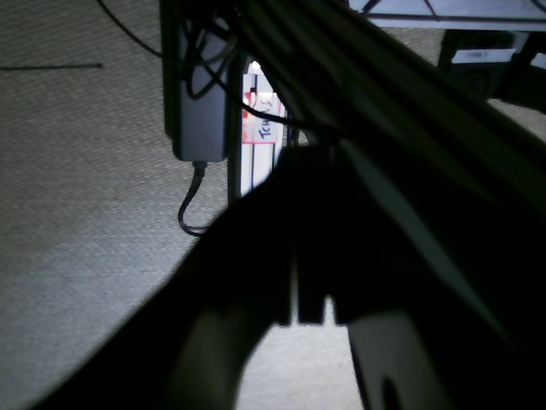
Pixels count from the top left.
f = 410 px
How far into the scene is pixel 168,146, counting from the camera? Answer in a sentence. The z-distance from the camera to pixel 168,146 is 657 millimeters.
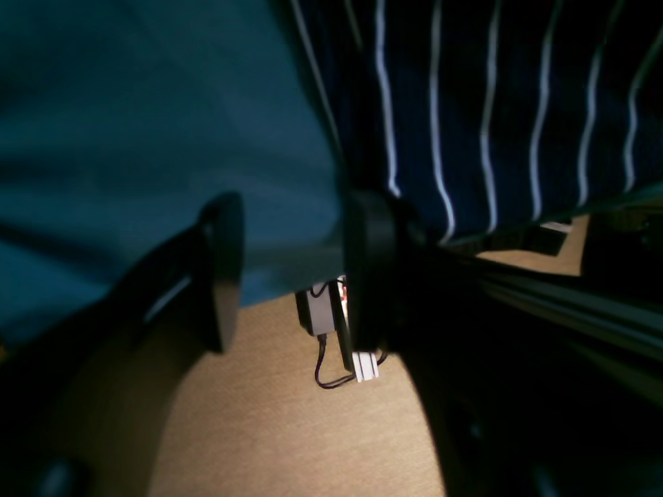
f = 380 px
How far into the scene is pixel 621,98, counting from the camera? Answer in a sentence. The z-distance from the camera to pixel 621,98 is 207 millimeters.
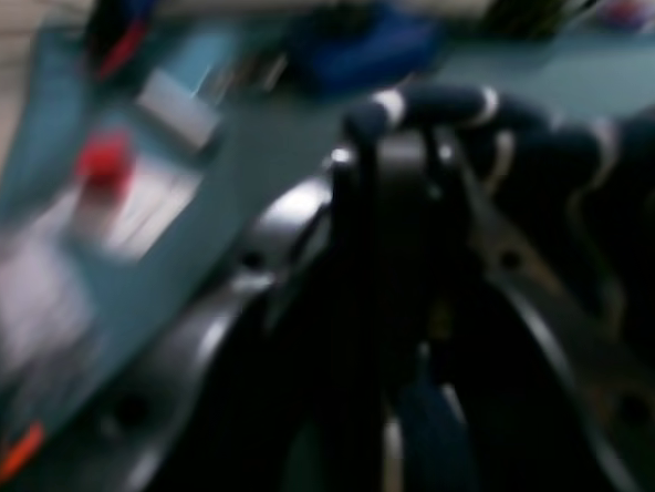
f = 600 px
How far into the scene is pixel 82,152, counting from the camera? Answer in a sentence. The z-distance from the camera to pixel 82,152 is 522 millimeters.
